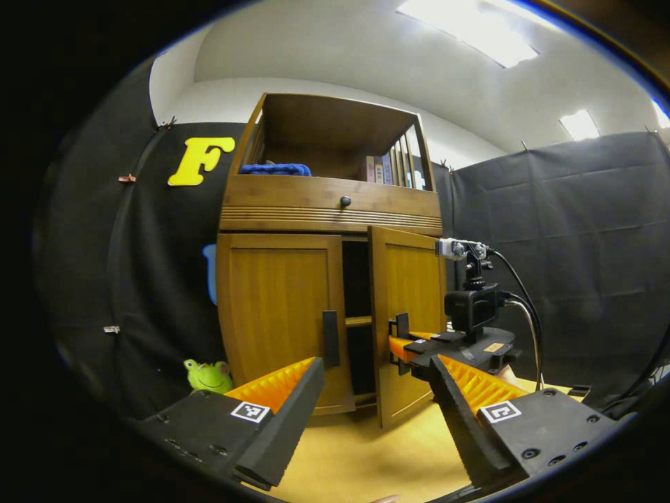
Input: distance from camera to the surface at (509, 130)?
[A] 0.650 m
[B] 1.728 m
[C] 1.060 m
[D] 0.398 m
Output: B
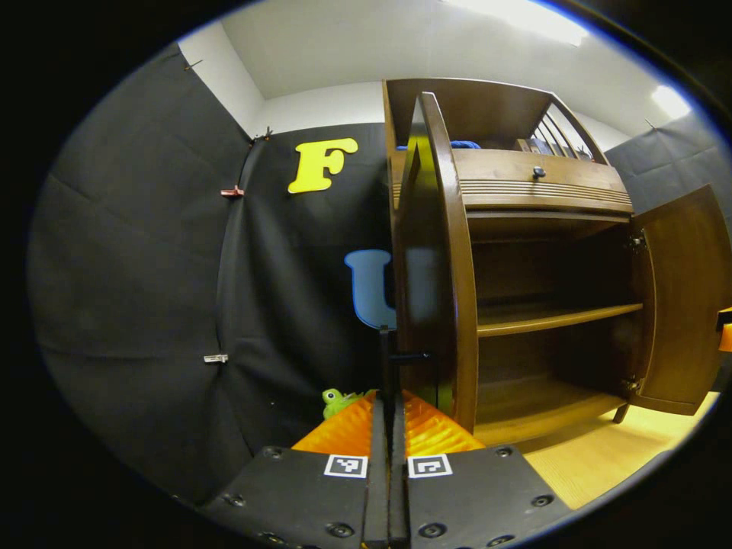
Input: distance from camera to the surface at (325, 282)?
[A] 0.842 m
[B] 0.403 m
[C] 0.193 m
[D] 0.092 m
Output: A
